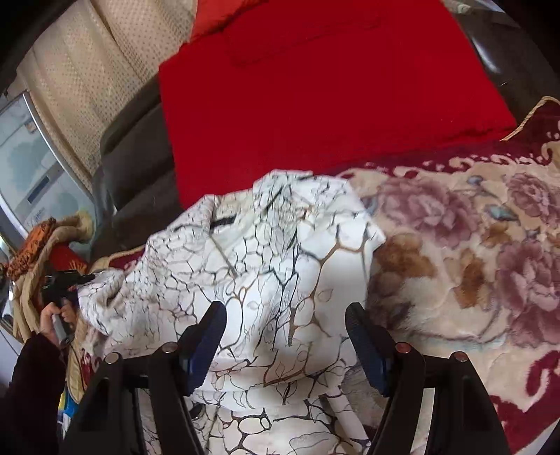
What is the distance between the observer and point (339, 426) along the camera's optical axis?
0.110 meters

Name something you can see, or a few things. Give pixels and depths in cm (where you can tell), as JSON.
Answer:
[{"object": "blanket", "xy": [473, 245]}, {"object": "red cloth", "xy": [315, 88], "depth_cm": 35.8}, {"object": "dark sleeve", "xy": [33, 385]}, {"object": "beige dotted cushion", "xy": [88, 70]}, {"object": "bunched garment", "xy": [280, 252]}]

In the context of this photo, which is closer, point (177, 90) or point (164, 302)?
point (164, 302)

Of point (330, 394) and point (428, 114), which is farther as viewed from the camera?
point (428, 114)

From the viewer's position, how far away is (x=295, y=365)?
13.4 centimetres

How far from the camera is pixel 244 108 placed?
0.420 m

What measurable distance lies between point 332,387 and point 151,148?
2.397 feet

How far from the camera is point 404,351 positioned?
68mm

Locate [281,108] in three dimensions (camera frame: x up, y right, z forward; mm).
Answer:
(296, -4, 395)

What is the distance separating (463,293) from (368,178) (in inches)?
7.76

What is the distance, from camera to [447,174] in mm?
234

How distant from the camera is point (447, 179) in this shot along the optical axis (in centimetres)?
22.8

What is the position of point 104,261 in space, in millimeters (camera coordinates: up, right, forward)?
(-60, -691, 611)

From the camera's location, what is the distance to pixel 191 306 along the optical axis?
256 mm

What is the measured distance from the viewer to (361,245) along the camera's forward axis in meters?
0.163

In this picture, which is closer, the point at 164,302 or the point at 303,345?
the point at 303,345

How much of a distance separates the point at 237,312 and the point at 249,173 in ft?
1.097
